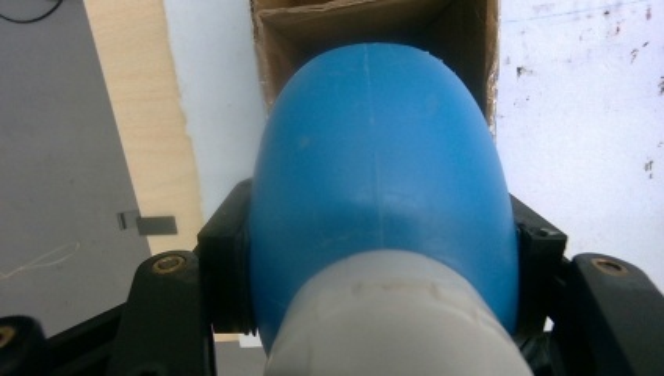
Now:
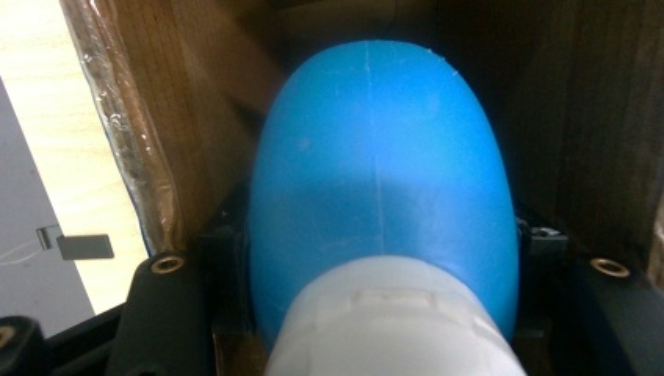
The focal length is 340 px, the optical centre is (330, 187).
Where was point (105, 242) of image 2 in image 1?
[172, 221]
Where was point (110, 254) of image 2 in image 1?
[174, 231]
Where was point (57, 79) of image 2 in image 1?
[150, 100]
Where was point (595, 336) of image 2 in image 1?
on the gripper
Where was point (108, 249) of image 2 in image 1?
[173, 227]
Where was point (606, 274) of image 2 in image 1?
on the gripper
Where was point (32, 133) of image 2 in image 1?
[127, 139]
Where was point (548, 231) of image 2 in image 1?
on the gripper
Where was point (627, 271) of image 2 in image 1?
on the gripper
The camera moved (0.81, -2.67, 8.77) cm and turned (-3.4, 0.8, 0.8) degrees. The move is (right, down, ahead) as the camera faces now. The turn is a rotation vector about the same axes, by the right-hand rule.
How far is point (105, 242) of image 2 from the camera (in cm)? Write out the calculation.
In image 1: (172, 221)
Lens distortion: small
With the camera's turn undone = (172, 221) rotated by (3.4, -0.8, -0.8) degrees = (167, 203)
Disparity in x = 167 - 105 = 62 px
Pixels from centre = 167 - 330 = -163 px
Depth = (focal length * move right - pixels from centre * move ahead) / disparity = (340 * 0.81 - (-163) * 8.77) / 62 = (275.4 - (-1429.51)) / 62 = 1704.91 / 62 = 27.5 cm
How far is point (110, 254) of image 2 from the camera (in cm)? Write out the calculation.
In image 1: (174, 231)
Lens distortion: small
With the camera's turn undone = (174, 231) rotated by (3.4, -0.8, -0.8) degrees = (170, 213)
Disparity in x = 170 - 110 = 60 px
Pixels from centre = 170 - 330 = -160 px
Depth = (focal length * move right - pixels from centre * move ahead) / disparity = (340 * 0.81 - (-160) * 8.77) / 60 = (275.4 - (-1403.2)) / 60 = 1678.6 / 60 = 28.0 cm
